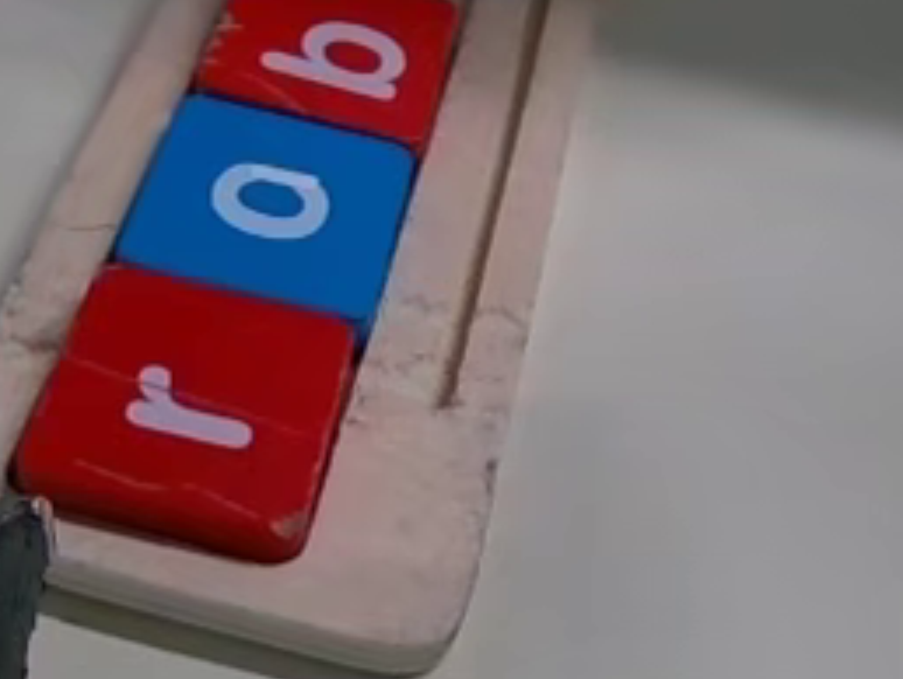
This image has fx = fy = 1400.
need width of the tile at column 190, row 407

Approximately 3.2 cm.

